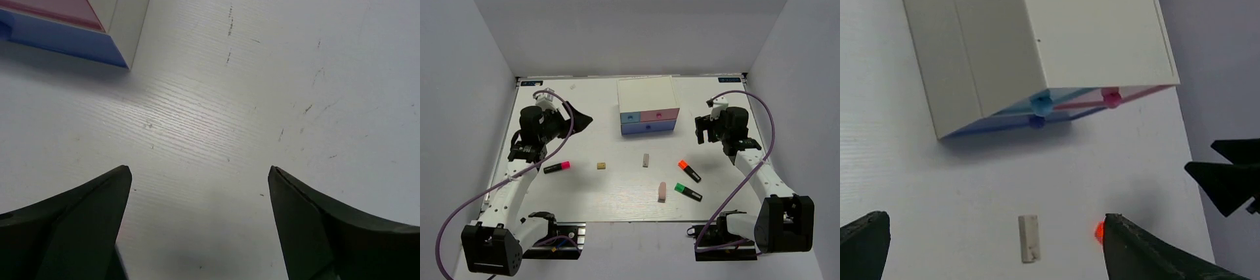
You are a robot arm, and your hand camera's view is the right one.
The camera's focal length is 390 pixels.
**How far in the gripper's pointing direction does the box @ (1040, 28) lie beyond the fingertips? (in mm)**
191 mm

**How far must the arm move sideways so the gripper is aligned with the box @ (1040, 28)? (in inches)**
1.1 in right

